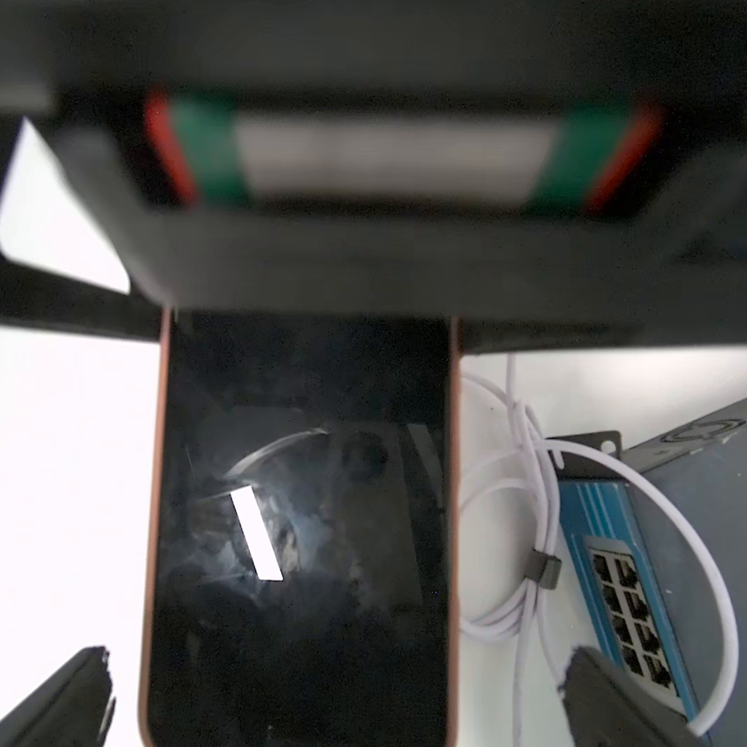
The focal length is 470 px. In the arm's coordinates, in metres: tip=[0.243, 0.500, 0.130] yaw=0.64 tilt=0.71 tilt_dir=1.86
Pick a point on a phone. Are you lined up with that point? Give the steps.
Phone: pixel (302, 612)
Spot straight below the gripper: (330, 662)
Error right in the image ≈ -0.006 m
Error up in the image ≈ 0.009 m
Image right, in the arm's axes = (cos(yaw), sin(yaw)) = (cos(0.64), sin(0.64)) = (0.802, 0.597)
Image up, in the arm's axes = (-sin(yaw), cos(yaw)) = (-0.597, 0.802)
Move = error right × image right + error up × image up = -0.006 × (0.802, 0.597) + 0.009 × (-0.597, 0.802) = (-0.010, 0.004) m
Goal = tip + move = (0.243, 0.500) + (-0.010, 0.004) = (0.233, 0.504) m
Length of the move = √((-0.010)² + 0.004²) = 0.011 m
Lined up (within 0.02 m)? 0.011 < 0.02, so yes
